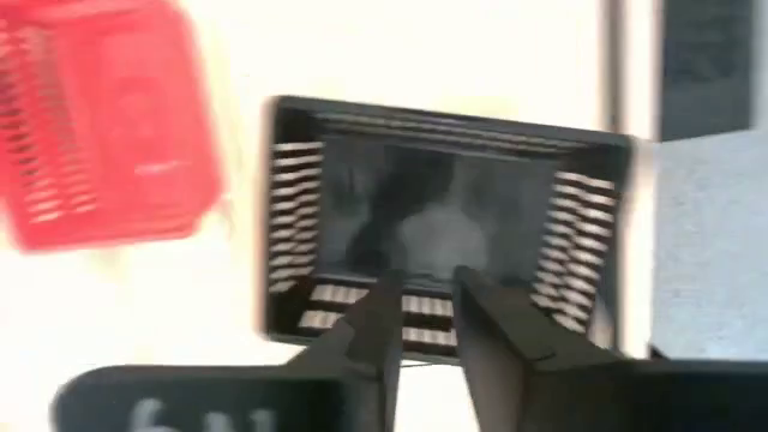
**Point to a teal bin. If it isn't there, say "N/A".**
N/A

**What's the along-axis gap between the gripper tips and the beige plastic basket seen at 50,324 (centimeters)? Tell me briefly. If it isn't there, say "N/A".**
N/A

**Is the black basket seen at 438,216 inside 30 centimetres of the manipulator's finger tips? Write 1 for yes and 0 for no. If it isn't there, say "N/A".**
1

